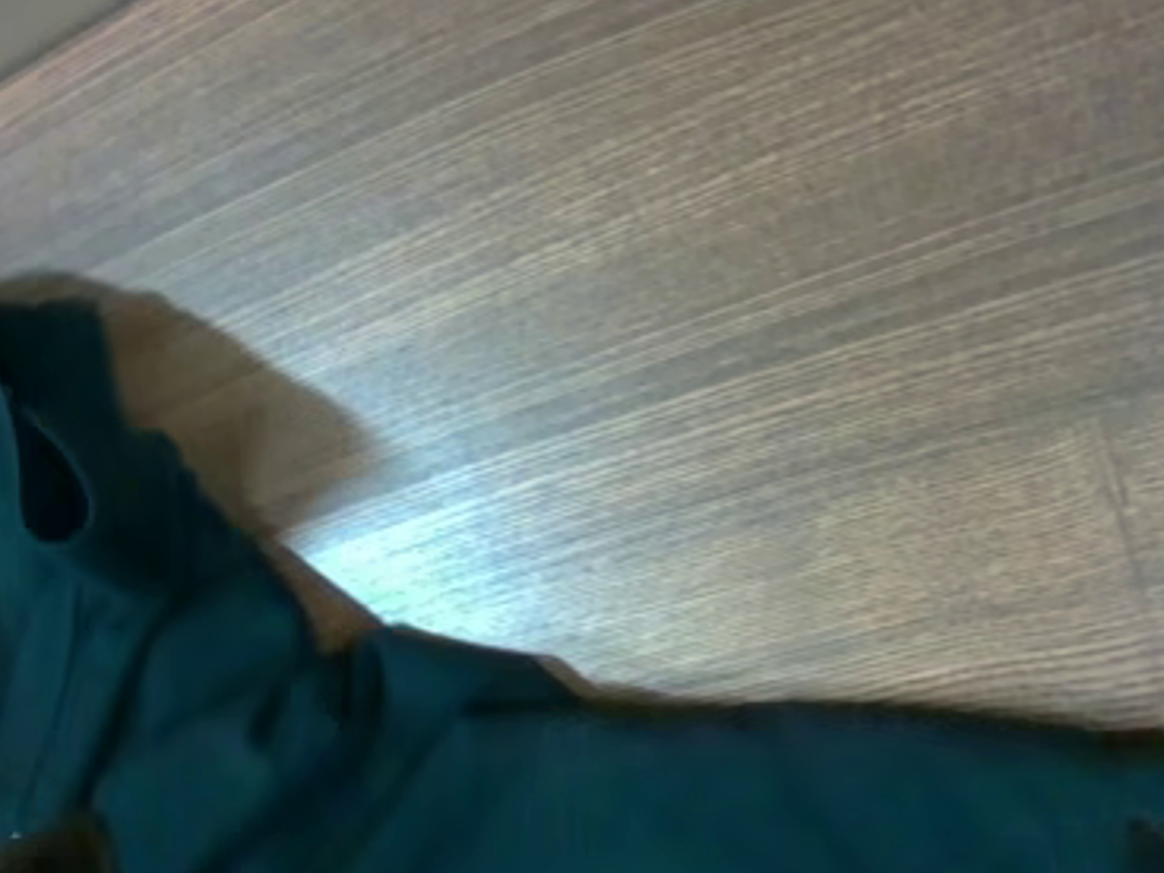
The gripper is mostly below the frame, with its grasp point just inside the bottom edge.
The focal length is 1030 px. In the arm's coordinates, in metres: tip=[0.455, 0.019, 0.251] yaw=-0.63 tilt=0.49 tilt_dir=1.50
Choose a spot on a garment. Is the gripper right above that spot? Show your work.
Garment: pixel (466, 865)
Going straight down, the gripper lands at: (851, 579)
Offset right in the picture ≈ -0.137 m
Offset up in the picture ≈ -0.109 m
Picture right, in the arm's axes = (cos(yaw), sin(yaw)) = (cos(-0.63), sin(-0.63)) = (0.808, -0.589)
Picture up, in the arm's axes = (-sin(yaw), cos(yaw)) = (0.589, 0.808)
Move = offset right × picture right + offset up × picture up = -0.137 × (0.808, -0.589) + (-0.109) × (0.589, 0.808) = (-0.175, -0.007) m
Goal = tip + move = (0.455, 0.019) + (-0.175, -0.007) = (0.280, 0.012) m
Length of the move = √((-0.175)² + (-0.007)²) = 0.175 m
Lined up (within 0.02 m)? 0.175 ≥ 0.02, so no
